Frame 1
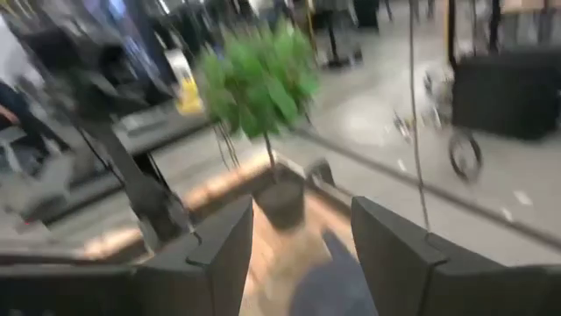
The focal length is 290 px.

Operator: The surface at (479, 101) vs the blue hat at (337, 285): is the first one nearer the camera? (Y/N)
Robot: N
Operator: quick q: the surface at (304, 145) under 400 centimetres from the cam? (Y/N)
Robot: Y
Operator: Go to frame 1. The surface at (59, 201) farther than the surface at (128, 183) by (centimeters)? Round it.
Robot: Estimated 29 centimetres.
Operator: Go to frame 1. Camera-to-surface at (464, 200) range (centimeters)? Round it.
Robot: Roughly 175 centimetres.
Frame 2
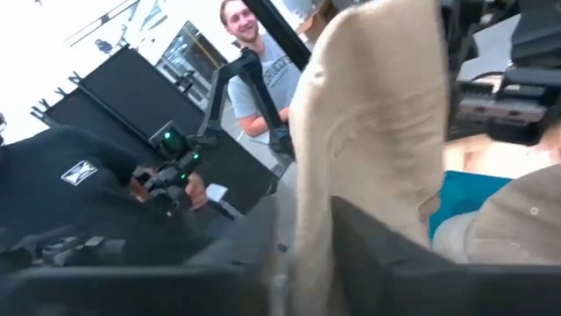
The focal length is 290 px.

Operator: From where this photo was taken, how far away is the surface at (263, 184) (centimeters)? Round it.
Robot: The depth is 278 centimetres.
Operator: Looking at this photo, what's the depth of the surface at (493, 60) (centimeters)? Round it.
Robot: Depth: 68 centimetres.
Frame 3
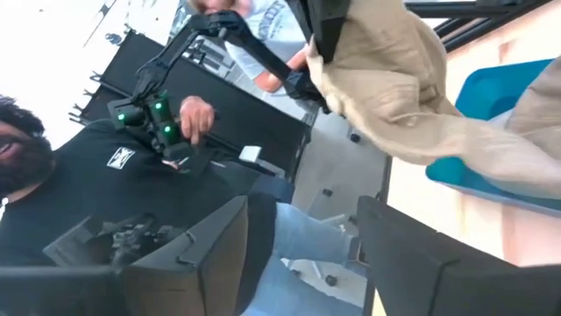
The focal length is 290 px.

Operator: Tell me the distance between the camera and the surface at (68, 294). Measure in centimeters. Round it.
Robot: About 4 centimetres.
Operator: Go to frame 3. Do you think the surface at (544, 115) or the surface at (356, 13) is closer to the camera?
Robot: Going with the surface at (356, 13).
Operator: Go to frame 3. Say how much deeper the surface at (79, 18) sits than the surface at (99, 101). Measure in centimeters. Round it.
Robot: That's about 133 centimetres.
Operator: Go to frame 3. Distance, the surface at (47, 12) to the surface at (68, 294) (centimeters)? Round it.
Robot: I get 437 centimetres.
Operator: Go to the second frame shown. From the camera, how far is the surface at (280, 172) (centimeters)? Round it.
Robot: Maybe 297 centimetres.
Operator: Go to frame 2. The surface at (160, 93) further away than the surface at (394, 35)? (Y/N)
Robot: Y
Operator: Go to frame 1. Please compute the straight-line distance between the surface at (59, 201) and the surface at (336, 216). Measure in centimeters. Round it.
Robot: Close to 92 centimetres.
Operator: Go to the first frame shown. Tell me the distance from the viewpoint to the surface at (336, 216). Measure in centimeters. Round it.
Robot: Roughly 66 centimetres.
